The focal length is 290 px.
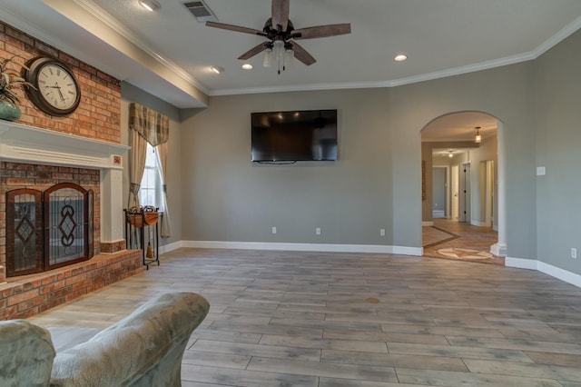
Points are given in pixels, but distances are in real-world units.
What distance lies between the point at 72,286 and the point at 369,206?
14.4ft

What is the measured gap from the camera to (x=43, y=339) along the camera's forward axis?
0.66m

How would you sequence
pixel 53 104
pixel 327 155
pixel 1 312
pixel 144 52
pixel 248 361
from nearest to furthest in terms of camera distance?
pixel 248 361 < pixel 1 312 < pixel 53 104 < pixel 144 52 < pixel 327 155

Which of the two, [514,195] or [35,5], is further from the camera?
[514,195]

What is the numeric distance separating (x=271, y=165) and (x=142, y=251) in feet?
8.56

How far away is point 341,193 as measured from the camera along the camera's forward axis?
17.6 feet

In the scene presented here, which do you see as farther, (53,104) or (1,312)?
(53,104)

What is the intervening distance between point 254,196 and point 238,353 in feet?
12.1

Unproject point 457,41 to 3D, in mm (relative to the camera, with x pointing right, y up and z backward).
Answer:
(2139, 1942, -3736)

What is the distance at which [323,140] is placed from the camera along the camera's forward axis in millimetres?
5211

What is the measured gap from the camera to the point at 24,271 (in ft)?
9.67

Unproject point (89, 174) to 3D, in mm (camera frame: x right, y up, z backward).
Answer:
(-2571, 238, -3740)

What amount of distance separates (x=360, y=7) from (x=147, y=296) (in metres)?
3.84

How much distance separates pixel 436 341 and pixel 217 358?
1638mm

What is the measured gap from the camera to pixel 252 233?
5645mm

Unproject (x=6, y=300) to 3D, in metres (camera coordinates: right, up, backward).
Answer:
(-2.45, -0.92, -2.52)

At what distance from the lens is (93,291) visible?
11.0 ft

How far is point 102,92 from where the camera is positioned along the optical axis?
388 centimetres

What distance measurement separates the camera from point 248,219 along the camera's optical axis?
565cm

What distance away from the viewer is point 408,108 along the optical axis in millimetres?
5027

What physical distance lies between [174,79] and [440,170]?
517 inches

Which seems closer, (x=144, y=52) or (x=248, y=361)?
(x=248, y=361)

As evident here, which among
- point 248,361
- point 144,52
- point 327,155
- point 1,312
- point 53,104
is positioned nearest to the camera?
point 248,361
